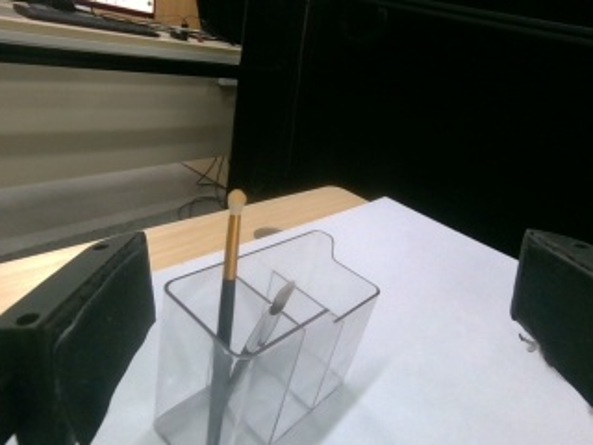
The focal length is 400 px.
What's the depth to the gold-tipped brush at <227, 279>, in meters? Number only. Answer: 0.218
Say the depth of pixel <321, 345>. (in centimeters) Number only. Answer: 22.4
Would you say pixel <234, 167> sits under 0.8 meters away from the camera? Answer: No.
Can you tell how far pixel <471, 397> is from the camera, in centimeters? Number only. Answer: 31.4
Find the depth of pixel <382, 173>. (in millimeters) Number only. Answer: 1288
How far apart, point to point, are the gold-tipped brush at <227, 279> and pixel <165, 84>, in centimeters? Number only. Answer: 149.4
